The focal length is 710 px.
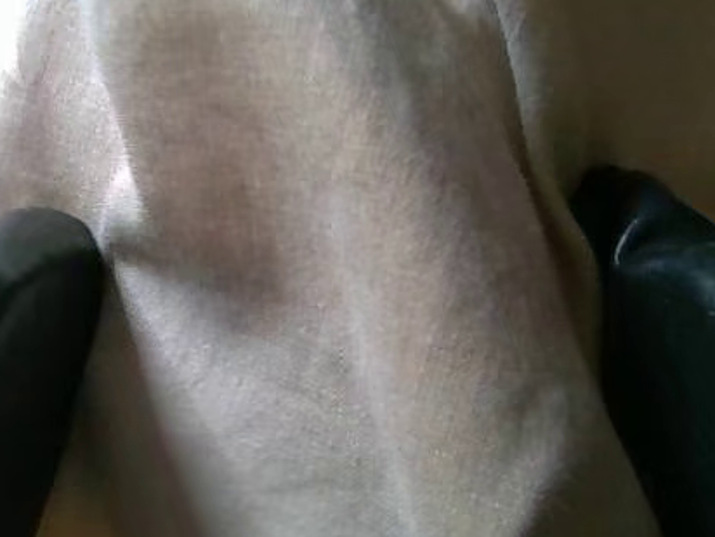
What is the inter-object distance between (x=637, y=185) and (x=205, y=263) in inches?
1.90

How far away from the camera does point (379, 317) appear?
0.077 m

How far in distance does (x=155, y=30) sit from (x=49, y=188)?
0.026m

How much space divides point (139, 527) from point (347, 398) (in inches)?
1.24

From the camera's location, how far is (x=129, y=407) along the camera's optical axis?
0.277 ft

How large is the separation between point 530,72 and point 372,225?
0.022 m

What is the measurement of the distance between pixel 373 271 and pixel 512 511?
0.029 m

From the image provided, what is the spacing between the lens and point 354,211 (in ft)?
0.247

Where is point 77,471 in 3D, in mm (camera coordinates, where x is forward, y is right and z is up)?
(84, -35, -25)

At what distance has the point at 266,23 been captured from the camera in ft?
0.241

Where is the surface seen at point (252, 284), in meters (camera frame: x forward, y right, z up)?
(0.083, -0.013, -0.002)

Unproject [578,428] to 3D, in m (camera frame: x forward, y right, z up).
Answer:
(0.070, 0.022, -0.016)

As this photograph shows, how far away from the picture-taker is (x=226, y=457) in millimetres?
83

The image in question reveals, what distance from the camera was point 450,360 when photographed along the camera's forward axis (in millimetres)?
72

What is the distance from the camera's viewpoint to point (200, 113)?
0.082 m

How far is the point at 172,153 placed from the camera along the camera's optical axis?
85mm

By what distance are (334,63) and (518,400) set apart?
0.127ft

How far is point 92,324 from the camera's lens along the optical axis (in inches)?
3.33
